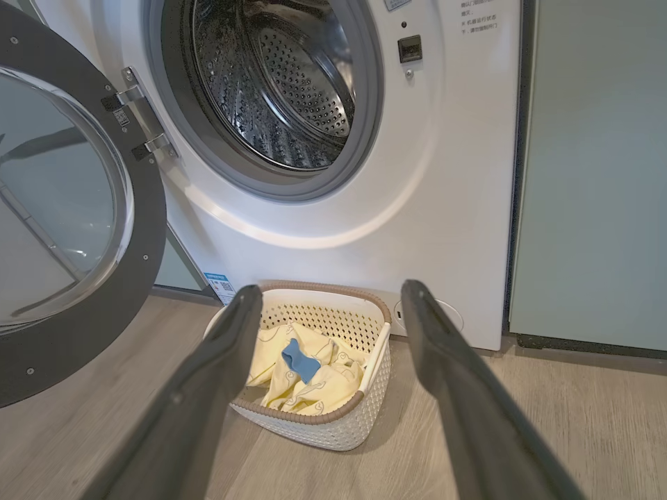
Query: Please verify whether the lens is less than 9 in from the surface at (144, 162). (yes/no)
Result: no
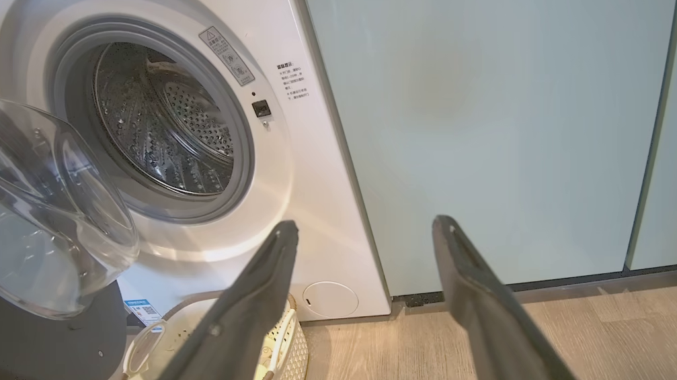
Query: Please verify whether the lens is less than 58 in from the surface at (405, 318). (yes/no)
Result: yes
